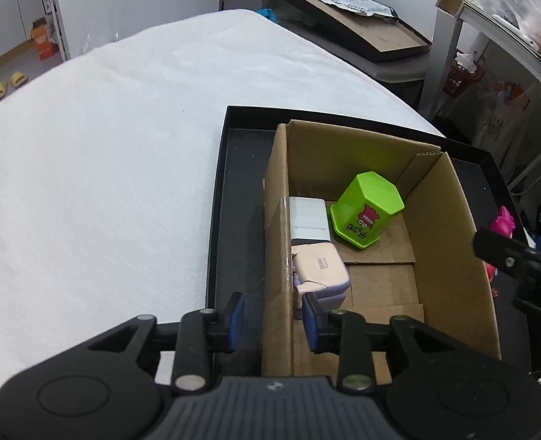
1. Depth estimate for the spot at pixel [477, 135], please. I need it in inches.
Approximately 23.0 in.
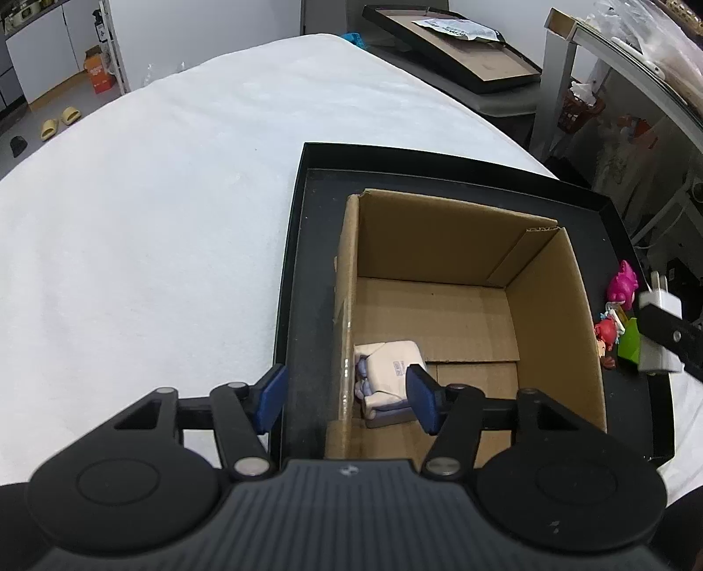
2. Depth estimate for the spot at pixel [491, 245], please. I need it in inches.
Approximately 8.4 in.
